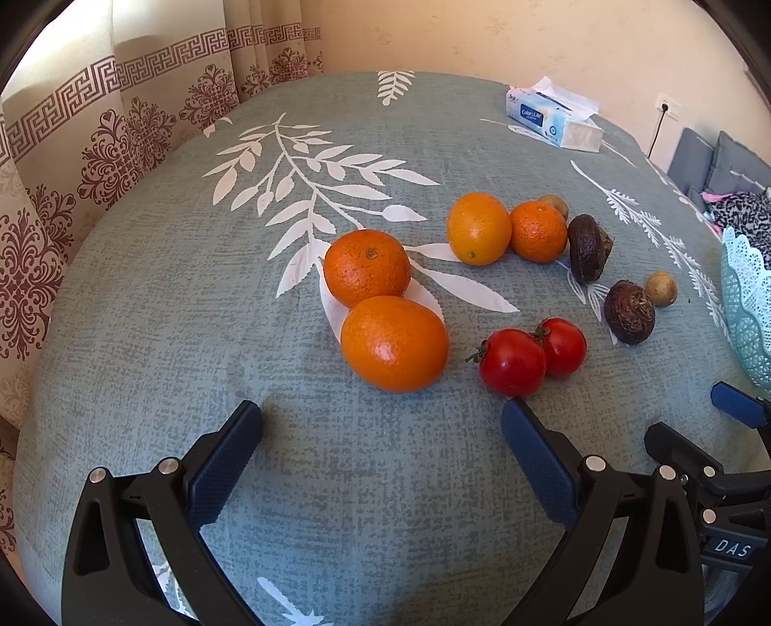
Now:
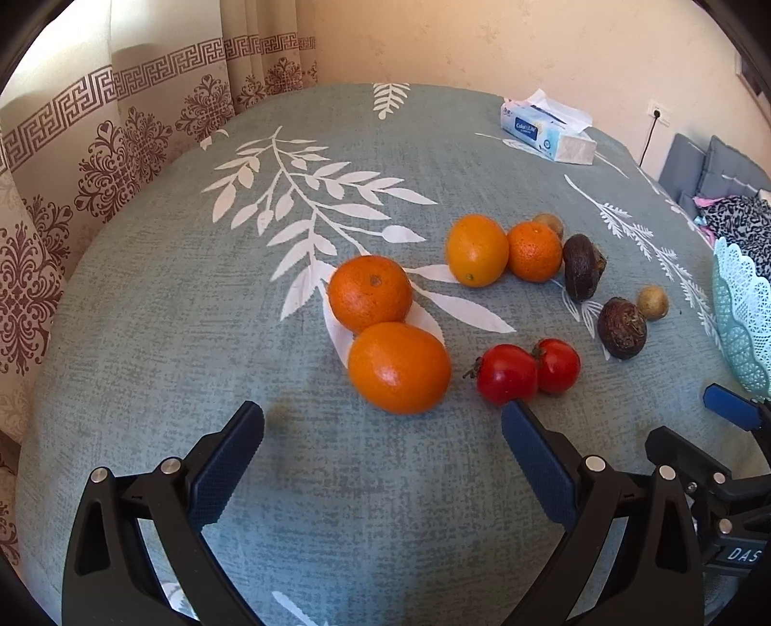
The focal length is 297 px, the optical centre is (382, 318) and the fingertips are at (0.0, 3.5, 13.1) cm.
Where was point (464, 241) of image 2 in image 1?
[466, 218]
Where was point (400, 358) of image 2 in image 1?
[396, 332]
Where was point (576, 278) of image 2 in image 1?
[581, 258]
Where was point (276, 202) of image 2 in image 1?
[276, 184]
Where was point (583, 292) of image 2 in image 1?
[589, 273]
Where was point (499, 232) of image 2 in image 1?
[502, 211]
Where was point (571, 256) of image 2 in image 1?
[576, 235]
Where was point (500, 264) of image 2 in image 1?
[502, 241]
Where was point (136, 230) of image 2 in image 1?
[137, 214]
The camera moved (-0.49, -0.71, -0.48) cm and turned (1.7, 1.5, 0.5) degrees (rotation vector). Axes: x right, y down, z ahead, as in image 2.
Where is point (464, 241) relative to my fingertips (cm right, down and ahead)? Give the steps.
Same point in image 1: (466, 218)
Lens distortion: too large to triangulate
Depth ≈ 15.2 cm
Right of the camera ≈ 4.4 cm
Down from the camera ≈ -4.1 cm
From the fingertips = (right, down, depth) - fingertips = (4.4, -4.1, 15.2) - (0.0, 3.5, 13.1) = (4.4, -7.6, 2.1) cm
Between the fingers? no
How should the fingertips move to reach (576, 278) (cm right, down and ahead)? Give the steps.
Same point in image 1: (581, 258)
Lens distortion: too large to triangulate
Depth ≈ 14.7 cm
Right of the camera ≈ 11.4 cm
Down from the camera ≈ -2.4 cm
From the fingertips = (right, down, depth) - fingertips = (11.4, -2.4, 14.7) - (0.0, 3.5, 13.1) = (11.4, -5.9, 1.6) cm
Between the fingers? no
